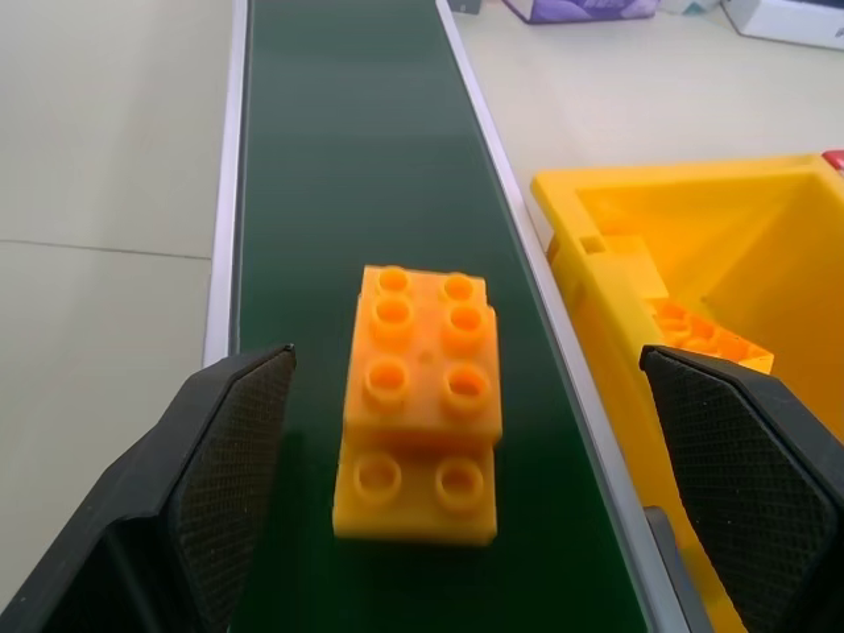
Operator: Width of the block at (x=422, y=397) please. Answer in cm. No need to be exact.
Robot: 3
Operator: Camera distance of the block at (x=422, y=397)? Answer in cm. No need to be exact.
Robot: 10
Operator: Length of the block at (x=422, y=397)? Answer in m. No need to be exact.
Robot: 0.06
